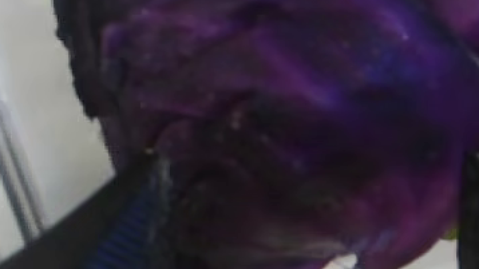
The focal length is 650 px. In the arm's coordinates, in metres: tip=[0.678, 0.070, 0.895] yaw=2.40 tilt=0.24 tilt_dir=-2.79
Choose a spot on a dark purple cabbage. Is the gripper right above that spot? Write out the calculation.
Dark purple cabbage: pixel (297, 40)
Spot straight below the gripper: (311, 178)
Offset right in the picture ≈ -0.002 m
Offset up in the picture ≈ 0.028 m
Picture right, in the arm's axes = (cos(yaw), sin(yaw)) = (cos(2.40), sin(2.40)) = (-0.737, 0.675)
Picture up, in the arm's axes = (-sin(yaw), cos(yaw)) = (-0.675, -0.737)
Move = offset right × picture right + offset up × picture up = -0.002 × (-0.737, 0.675) + 0.028 × (-0.675, -0.737) = (-0.017, -0.022) m
Goal = tip + move = (0.678, 0.070) + (-0.017, -0.022) = (0.661, 0.048) m
Length of the move = √((-0.017)² + (-0.022)²) = 0.028 m
Lined up (within 0.02 m)? 0.028 ≥ 0.02, so no
